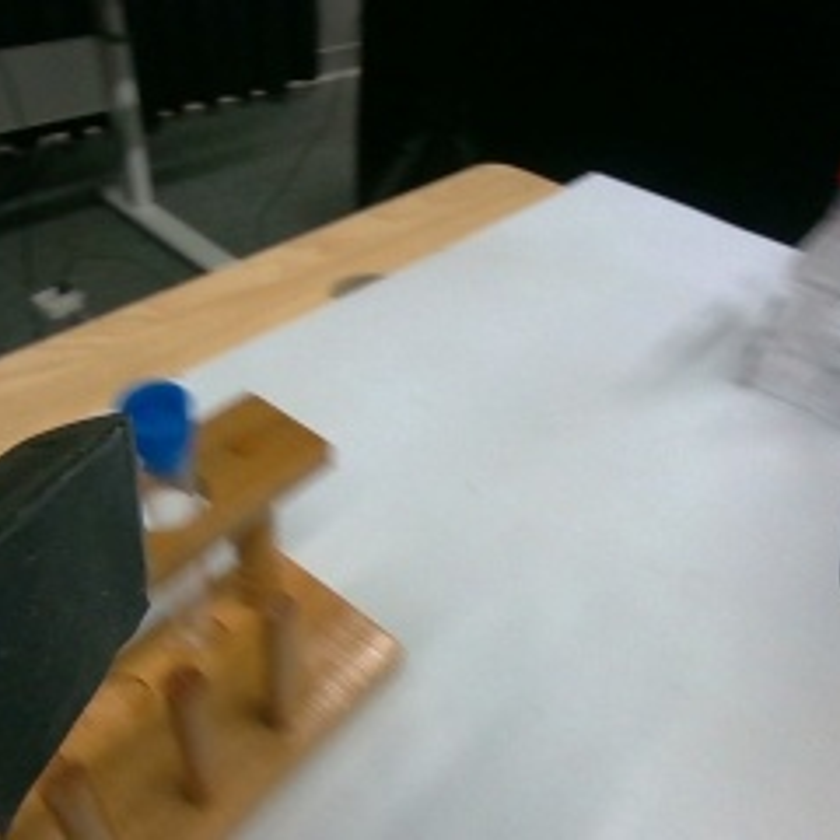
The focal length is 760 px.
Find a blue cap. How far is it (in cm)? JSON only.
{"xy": [159, 400], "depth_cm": 17.3}
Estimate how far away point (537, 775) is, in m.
0.237
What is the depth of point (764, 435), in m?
0.377
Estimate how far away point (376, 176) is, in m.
1.571
